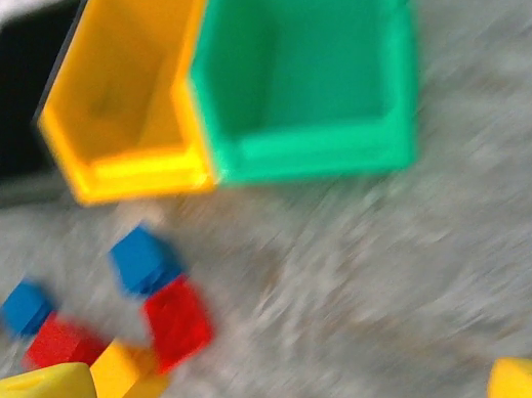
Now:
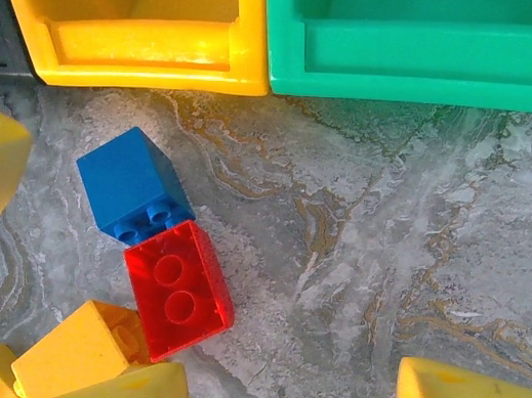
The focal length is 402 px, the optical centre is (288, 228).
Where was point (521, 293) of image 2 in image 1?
[399, 295]
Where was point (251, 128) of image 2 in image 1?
[221, 207]
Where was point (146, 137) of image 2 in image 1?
[150, 227]
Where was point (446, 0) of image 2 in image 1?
[341, 95]
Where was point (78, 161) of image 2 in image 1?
[109, 250]
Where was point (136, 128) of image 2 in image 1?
[142, 223]
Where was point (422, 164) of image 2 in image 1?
[332, 215]
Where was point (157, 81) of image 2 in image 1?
[153, 190]
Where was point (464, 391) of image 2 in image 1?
on the gripper
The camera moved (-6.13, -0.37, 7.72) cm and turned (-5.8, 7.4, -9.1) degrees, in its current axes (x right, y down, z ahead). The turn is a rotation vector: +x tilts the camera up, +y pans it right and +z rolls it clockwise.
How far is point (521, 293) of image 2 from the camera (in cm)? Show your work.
In image 1: (399, 295)
Lens distortion: small
Corrected for the turn = (399, 295) rotated by (5.8, -7.4, 9.1) degrees = (336, 265)
Shift in x = 336 - 521 = -185 px
Pixels from centre = 336 - 288 = 48 px
Depth = (focal length * move right - pixels from centre * move ahead) / shift = (402 * (-6.13) - 48 * 7.72) / (-185) = (-2464.26 - 370.56) / (-185) = -2834.82 / (-185) = 15.3 cm
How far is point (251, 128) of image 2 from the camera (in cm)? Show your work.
In image 1: (221, 207)
Lens distortion: small
Corrected for the turn = (221, 207) rotated by (5.8, -7.4, 9.1) degrees = (173, 150)
Shift in x = 173 - 251 = -78 px
Pixels from centre = 173 - 288 = -115 px
Depth = (focal length * move right - pixels from centre * move ahead) / shift = (402 * (-6.13) - (-115) * 7.72) / (-78) = (-2464.26 - (-887.8)) / (-78) = -1576.46 / (-78) = 20.2 cm
